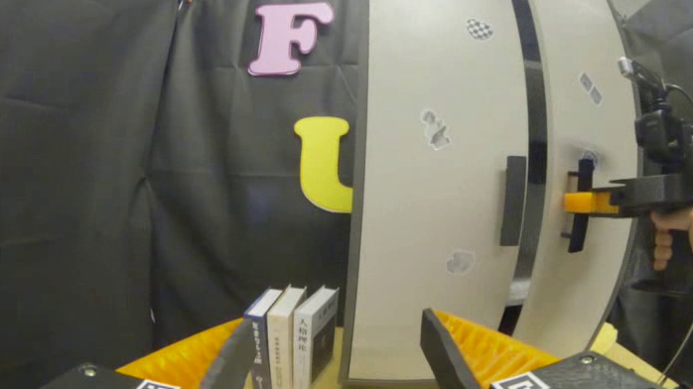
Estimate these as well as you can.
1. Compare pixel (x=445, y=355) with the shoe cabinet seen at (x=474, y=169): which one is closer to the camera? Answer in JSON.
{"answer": "pixel (x=445, y=355)"}
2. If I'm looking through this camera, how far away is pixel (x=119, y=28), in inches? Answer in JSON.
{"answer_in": 27.4}
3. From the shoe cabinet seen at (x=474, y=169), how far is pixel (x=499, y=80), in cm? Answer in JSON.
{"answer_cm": 17.0}
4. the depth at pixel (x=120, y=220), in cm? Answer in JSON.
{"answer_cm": 77.5}
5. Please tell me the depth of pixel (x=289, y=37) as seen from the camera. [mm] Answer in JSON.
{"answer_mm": 969}
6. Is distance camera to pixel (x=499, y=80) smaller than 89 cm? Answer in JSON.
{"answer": true}
